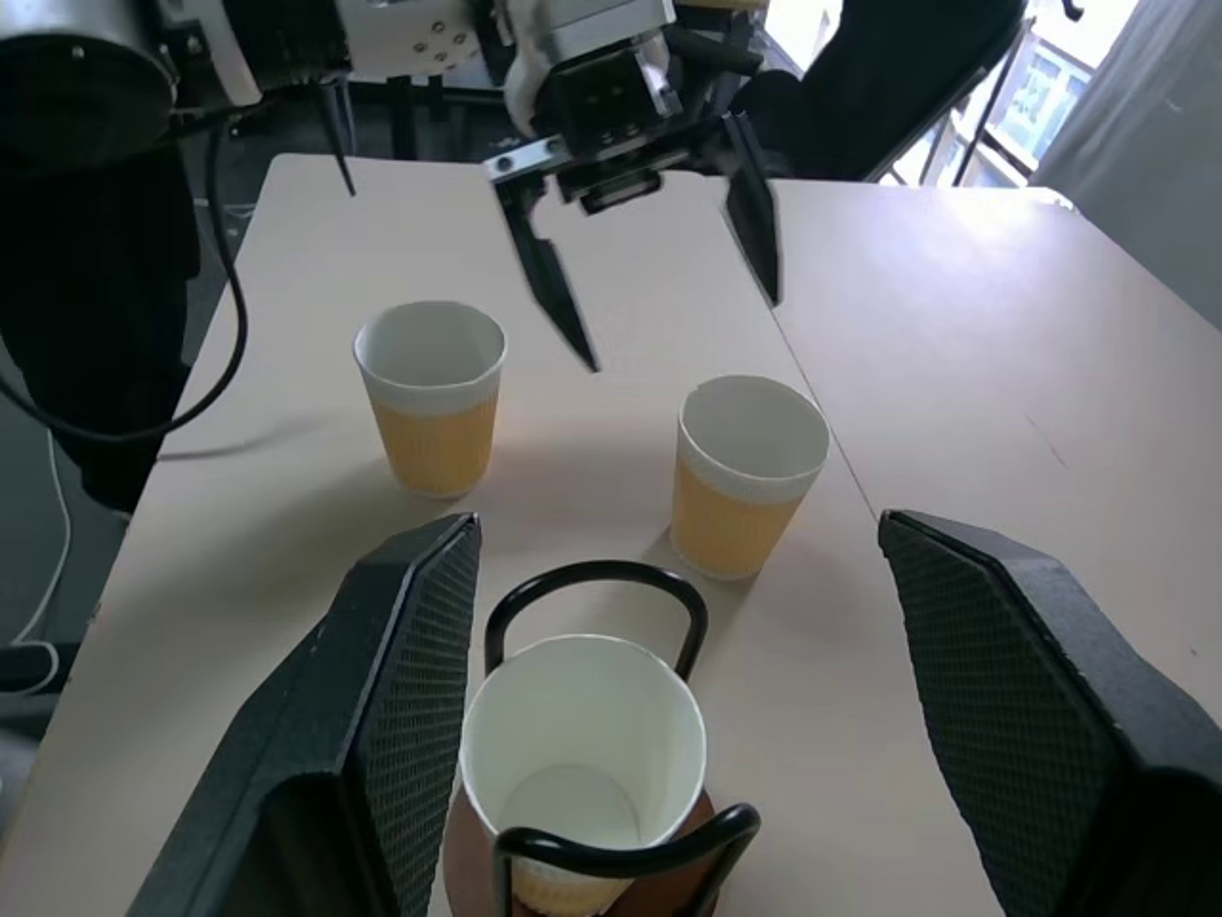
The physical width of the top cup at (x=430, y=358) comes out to 0.06 meters.
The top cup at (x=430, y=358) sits 0.41 meters from the camera.
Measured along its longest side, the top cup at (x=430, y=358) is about 0.10 meters.
